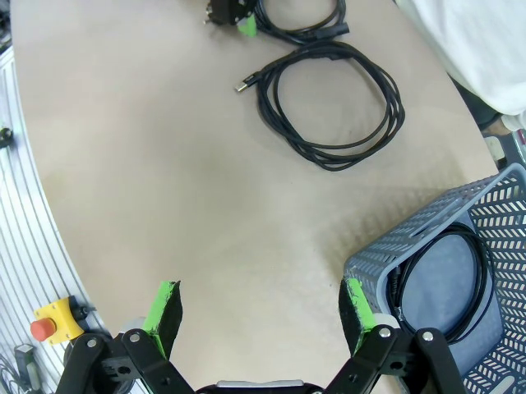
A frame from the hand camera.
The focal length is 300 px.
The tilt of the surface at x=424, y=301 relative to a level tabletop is 0 degrees.
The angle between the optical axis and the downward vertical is 5 degrees.
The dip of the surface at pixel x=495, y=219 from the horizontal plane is 87 degrees.
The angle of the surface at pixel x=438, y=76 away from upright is 90 degrees.
